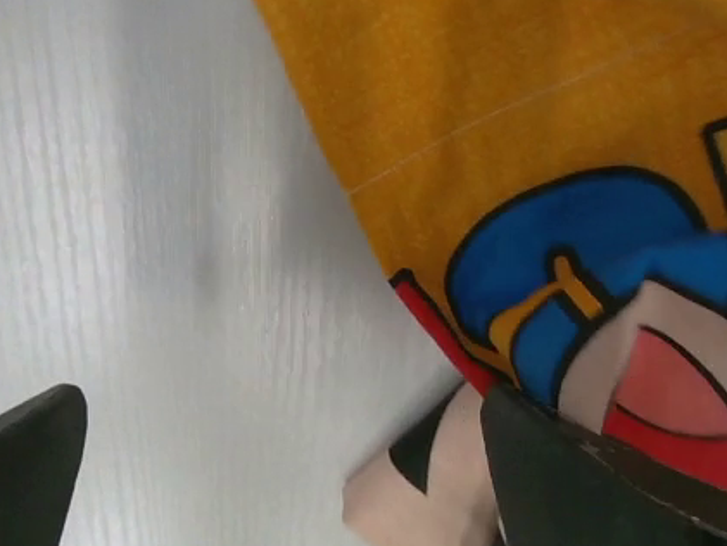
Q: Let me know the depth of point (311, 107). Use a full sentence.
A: The distance from the camera to point (311, 107) is 15.1 centimetres.
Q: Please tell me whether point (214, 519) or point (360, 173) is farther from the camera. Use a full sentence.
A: Comparing how far point (214, 519) and point (360, 173) are from the camera, the farther is point (214, 519).
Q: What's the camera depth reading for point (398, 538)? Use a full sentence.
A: The camera is separated from point (398, 538) by 19.3 centimetres.
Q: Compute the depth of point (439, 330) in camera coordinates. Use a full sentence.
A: The picture puts point (439, 330) at a depth of 16.0 centimetres.
